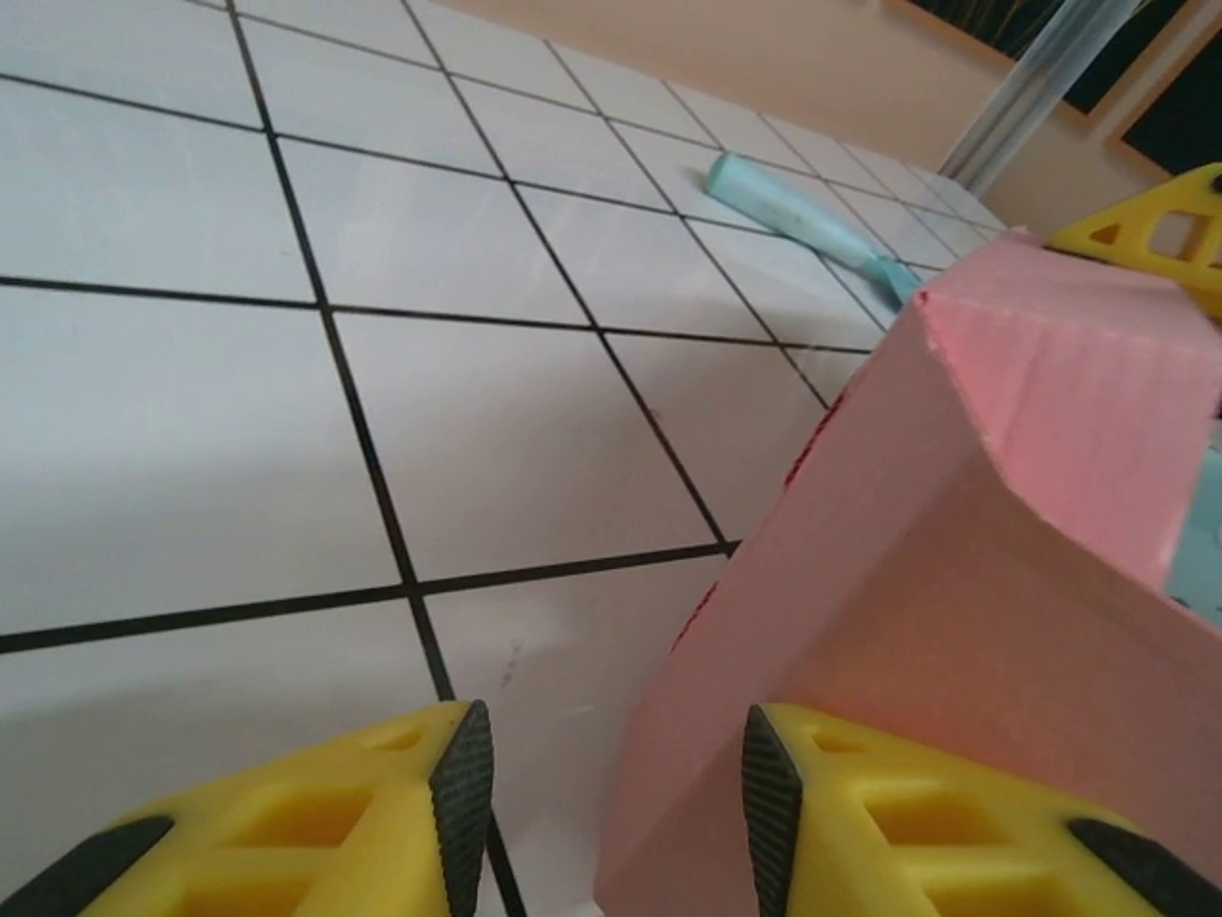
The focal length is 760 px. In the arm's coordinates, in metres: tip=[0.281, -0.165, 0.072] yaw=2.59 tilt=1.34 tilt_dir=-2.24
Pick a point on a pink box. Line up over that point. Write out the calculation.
Pink box: at (955, 574)
Spot straight below the gripper: (456, 908)
Gap right in the image ≈ 0.017 m
Gap up in the image ≈ 0.001 m
Image right, in the arm's axes = (cos(yaw), sin(yaw)) = (cos(2.59), sin(2.59)) = (-0.852, 0.524)
Image up, in the arm's axes = (-sin(yaw), cos(yaw)) = (-0.524, -0.852)
Move = gap right × image right + gap up × image up = 0.017 × (-0.852, 0.524) + 0.001 × (-0.524, -0.852) = (-0.015, 0.008) m
New position = tip + move = (0.281, -0.165) + (-0.015, 0.008) = (0.266, -0.157) m
Length of the move = √((-0.015)² + 0.008²) = 0.017 m
Lined up already (within 0.02 m)? 0.017 < 0.02, so yes
